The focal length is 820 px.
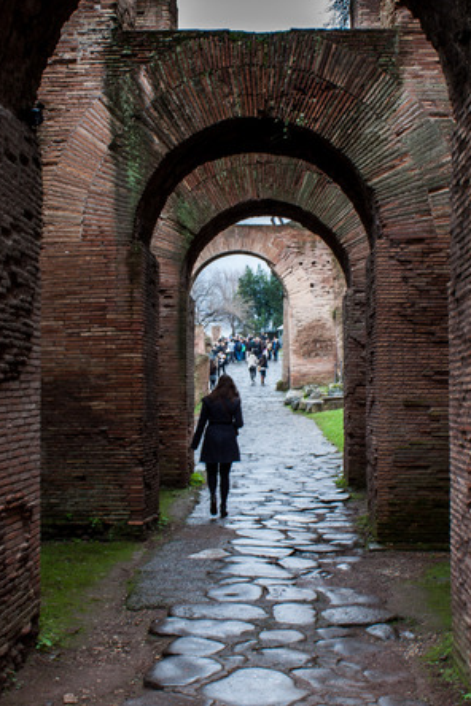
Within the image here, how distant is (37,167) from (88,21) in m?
4.69

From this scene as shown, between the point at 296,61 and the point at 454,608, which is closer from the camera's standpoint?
the point at 454,608

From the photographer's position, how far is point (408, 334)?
837 centimetres

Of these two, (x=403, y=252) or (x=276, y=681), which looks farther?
(x=403, y=252)

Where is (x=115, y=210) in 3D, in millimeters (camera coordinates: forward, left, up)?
(8724, 1280, 1519)

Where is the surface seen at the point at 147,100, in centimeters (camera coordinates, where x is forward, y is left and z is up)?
(885, 96, 273)

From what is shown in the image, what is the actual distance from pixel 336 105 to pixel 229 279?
6545cm

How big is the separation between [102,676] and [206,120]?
19.6ft

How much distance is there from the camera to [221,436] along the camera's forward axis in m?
9.71

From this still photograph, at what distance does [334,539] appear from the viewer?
8.56 meters

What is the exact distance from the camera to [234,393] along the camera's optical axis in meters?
9.80

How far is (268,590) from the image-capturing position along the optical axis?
6.52 meters

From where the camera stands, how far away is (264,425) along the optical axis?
2180 cm

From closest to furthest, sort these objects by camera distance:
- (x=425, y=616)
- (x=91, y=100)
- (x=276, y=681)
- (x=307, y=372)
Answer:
1. (x=276, y=681)
2. (x=425, y=616)
3. (x=91, y=100)
4. (x=307, y=372)

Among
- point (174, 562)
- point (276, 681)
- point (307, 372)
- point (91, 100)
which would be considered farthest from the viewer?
point (307, 372)

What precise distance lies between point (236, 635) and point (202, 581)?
56.7 inches

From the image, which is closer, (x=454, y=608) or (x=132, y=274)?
(x=454, y=608)

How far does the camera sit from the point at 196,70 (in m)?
8.78

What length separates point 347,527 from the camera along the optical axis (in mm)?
9257

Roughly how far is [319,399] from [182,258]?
1240 centimetres

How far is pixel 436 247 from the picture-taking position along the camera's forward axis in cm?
839

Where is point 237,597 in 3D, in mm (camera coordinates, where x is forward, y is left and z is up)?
(6331, -19, -1872)

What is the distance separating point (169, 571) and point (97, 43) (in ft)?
18.6
